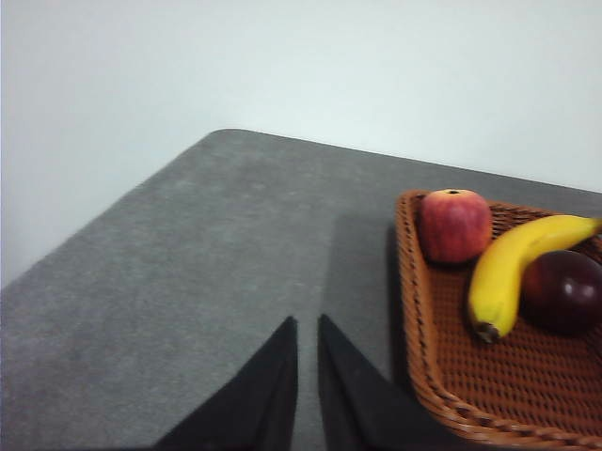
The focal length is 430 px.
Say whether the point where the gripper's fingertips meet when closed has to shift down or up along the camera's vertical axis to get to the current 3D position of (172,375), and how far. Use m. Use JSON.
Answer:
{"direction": "down", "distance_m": 0.072}

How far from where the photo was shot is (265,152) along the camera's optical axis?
0.680 meters

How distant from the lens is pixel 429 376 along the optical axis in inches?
9.43

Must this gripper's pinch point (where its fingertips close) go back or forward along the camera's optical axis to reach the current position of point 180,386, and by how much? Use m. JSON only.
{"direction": "forward", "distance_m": 0.160}

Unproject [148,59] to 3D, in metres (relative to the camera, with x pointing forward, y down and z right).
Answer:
(0.712, -0.276, -0.265)

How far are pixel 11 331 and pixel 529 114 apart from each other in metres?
0.710

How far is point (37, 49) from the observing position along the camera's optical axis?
0.718 meters

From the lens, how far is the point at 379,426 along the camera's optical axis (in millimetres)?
71

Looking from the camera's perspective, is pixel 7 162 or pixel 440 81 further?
pixel 7 162

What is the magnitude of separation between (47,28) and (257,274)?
0.610m

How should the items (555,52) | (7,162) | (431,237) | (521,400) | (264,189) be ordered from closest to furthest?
(521,400) < (431,237) < (264,189) < (555,52) < (7,162)

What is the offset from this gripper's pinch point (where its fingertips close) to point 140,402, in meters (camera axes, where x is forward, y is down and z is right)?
(0.147, 0.082, -0.106)

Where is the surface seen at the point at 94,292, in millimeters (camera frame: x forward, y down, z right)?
(352, 55, -175)

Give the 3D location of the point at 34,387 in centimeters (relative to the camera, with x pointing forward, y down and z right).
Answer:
(26.9, 10.2, -17.2)

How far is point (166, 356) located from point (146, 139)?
0.577m

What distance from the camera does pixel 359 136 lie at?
732mm

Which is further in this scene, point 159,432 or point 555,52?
point 555,52

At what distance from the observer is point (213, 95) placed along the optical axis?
0.731 metres

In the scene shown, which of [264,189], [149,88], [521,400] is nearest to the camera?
[521,400]

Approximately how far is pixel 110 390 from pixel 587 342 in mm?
366

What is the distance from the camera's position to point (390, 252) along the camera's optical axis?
462 mm

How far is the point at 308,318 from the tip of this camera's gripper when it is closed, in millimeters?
236

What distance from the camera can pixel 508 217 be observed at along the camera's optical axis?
45.4 cm

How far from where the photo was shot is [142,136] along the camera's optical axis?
78.1 cm

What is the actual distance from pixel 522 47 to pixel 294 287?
1.680ft

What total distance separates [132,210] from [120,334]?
192 mm
